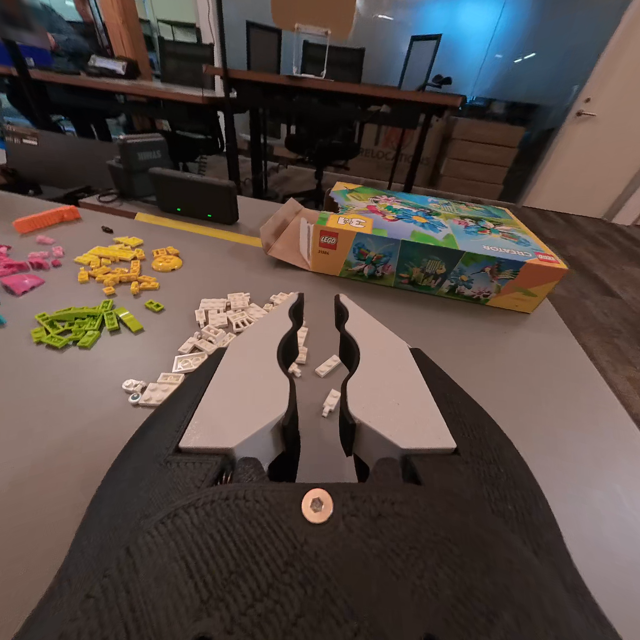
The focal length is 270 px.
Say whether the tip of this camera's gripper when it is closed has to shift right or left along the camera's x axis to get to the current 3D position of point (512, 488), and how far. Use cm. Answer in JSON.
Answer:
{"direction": "right", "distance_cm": 4.1}

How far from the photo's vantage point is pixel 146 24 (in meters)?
3.275

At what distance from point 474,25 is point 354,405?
391.0 centimetres

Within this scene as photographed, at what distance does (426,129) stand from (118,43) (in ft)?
7.917

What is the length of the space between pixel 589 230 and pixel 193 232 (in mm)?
3914

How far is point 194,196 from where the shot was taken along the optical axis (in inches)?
15.39

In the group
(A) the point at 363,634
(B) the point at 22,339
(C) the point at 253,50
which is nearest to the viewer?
(A) the point at 363,634

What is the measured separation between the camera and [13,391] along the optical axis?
17.9 cm

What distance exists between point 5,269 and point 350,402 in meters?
0.383

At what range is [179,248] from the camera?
0.342 metres

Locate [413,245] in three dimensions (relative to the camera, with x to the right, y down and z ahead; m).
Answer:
(0.099, -0.079, 0.282)

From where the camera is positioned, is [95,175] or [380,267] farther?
[95,175]

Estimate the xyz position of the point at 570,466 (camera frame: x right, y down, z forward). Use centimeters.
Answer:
(16.5, 9.6, 17.7)

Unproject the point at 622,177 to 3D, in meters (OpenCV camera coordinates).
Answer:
(3.230, -1.520, 2.870)

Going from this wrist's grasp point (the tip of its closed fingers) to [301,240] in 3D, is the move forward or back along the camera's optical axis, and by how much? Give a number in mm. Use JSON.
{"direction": "forward", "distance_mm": 183}

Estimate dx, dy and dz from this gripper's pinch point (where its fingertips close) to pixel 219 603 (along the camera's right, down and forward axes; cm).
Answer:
(-1.4, 5.5, -11.4)

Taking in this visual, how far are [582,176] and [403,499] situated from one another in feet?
14.341

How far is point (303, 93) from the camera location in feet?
4.359

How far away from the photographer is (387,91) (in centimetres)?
117.0

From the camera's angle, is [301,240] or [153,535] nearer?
[153,535]

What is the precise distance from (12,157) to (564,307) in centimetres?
233.4

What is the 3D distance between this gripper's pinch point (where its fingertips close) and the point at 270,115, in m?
2.326

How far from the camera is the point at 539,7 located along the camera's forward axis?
7.640ft

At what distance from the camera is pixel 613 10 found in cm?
224.6

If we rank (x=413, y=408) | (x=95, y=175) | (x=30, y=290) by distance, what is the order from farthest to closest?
(x=95, y=175) > (x=30, y=290) > (x=413, y=408)

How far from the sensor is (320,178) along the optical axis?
2060mm
